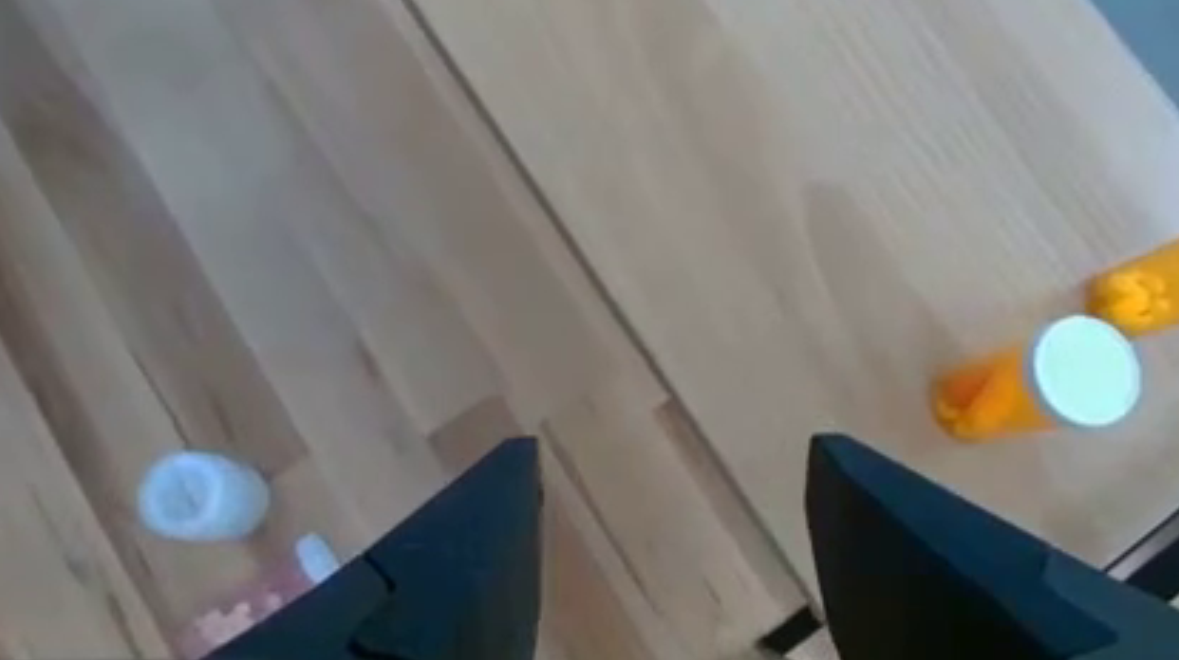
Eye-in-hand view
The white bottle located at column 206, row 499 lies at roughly 34 centimeters from the camera.
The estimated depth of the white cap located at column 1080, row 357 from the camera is 22 centimeters.
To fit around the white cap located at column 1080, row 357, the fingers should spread 3 centimeters.
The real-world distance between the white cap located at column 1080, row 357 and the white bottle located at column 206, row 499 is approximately 29 centimeters.
